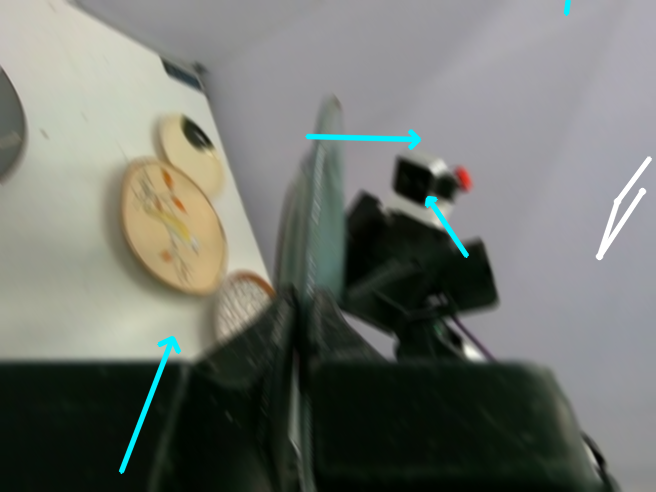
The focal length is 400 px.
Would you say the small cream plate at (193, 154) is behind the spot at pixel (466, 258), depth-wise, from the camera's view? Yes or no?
yes
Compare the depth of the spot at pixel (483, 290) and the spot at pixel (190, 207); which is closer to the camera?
the spot at pixel (483, 290)
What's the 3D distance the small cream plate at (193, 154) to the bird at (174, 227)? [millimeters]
roughly 173 mm
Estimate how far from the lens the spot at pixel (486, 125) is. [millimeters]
roughly 703 mm
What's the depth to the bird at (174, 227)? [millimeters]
roughly 577 mm
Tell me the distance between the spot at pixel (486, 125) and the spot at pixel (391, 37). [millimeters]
roughly 245 mm
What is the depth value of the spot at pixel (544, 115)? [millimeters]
roughly 671 mm
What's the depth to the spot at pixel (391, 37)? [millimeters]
roughly 749 mm
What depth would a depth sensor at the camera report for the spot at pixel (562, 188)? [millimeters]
roughly 668 mm
